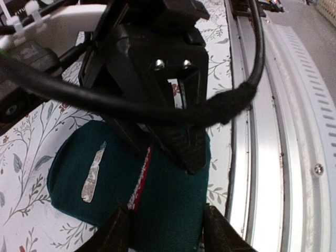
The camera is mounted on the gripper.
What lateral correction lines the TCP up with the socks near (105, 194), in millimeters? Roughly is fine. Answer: Left 46 mm
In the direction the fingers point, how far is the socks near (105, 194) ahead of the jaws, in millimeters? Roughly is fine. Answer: 24 mm
